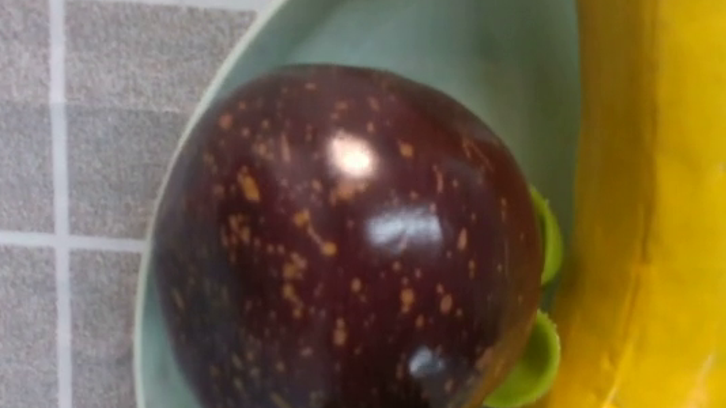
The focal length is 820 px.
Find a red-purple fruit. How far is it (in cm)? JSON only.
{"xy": [341, 260], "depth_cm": 11.3}
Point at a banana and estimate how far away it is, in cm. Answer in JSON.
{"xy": [651, 289], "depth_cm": 13.4}
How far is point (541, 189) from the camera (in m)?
0.162
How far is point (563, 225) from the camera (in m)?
0.162
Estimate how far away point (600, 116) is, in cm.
13.3
